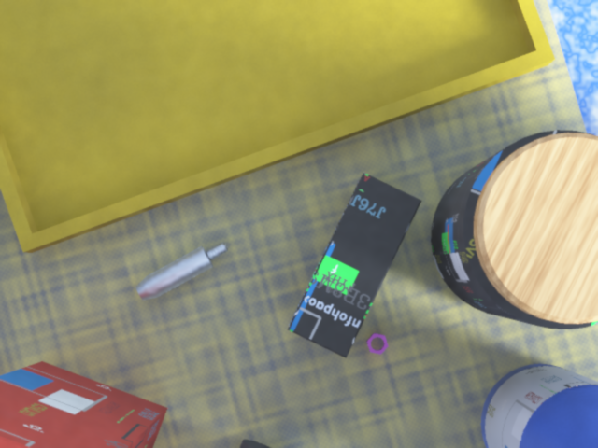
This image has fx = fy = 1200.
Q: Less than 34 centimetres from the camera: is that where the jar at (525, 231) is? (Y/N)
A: N
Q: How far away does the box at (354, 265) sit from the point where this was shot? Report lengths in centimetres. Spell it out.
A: fifty-three centimetres
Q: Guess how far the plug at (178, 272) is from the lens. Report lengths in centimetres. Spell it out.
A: sixty centimetres
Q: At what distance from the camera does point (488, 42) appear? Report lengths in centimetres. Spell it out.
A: sixty-one centimetres
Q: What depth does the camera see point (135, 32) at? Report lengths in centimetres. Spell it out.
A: sixty-one centimetres
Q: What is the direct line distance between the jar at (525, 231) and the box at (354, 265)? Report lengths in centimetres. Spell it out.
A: ten centimetres
